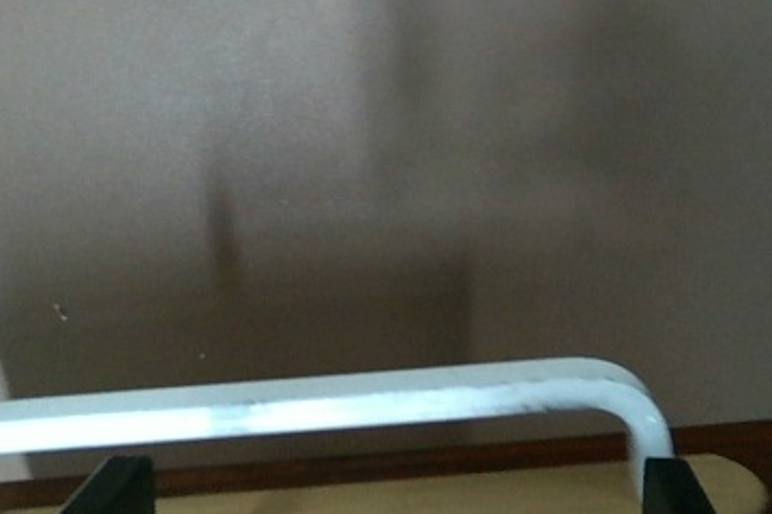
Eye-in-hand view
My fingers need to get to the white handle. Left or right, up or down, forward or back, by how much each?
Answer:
Head 0.027 meters right, 0.011 meters up and 0.021 meters forward.
